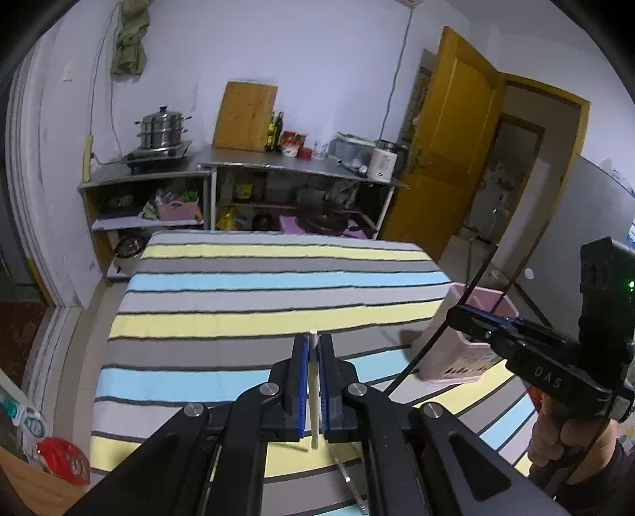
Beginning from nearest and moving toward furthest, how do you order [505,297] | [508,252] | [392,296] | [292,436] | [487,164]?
[292,436]
[505,297]
[392,296]
[508,252]
[487,164]

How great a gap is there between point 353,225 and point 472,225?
8.701 ft

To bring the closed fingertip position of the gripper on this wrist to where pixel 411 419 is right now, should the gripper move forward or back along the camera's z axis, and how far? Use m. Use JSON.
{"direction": "back", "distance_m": 0.066}

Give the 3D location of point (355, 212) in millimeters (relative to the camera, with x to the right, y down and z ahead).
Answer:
(285, -457, 1655)

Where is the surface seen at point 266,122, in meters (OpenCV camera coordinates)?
(-0.282, -0.907, 1.203)

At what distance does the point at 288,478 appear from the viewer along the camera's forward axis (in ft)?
0.656

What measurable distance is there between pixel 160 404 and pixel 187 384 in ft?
0.157

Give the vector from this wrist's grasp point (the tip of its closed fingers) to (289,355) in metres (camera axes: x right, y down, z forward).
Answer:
(-0.036, 0.078, 0.205)

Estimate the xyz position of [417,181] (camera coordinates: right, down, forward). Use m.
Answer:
(0.692, -0.641, 1.439)

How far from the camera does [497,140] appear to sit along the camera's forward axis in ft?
7.549

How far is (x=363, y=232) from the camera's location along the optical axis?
159.8cm

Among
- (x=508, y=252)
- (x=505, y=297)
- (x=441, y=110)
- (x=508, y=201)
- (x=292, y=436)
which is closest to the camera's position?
(x=292, y=436)

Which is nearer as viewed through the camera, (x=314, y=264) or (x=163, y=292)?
(x=163, y=292)

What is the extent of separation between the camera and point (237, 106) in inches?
43.76

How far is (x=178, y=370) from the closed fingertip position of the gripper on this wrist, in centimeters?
24.4

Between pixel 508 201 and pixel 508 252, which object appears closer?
pixel 508 252

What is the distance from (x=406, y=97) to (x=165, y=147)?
162.1 cm

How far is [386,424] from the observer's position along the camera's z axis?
0.199 ft

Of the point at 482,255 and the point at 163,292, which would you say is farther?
the point at 482,255

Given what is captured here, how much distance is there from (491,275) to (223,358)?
2.919 meters

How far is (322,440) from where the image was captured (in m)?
0.246

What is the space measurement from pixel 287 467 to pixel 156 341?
24.6 cm

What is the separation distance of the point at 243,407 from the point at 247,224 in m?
1.614

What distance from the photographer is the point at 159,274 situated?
0.392 m

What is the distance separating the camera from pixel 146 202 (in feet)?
3.305

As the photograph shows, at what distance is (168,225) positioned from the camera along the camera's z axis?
3.373ft

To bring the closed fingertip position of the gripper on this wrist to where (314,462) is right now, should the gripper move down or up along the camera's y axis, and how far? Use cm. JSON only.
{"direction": "down", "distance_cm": 17.9}
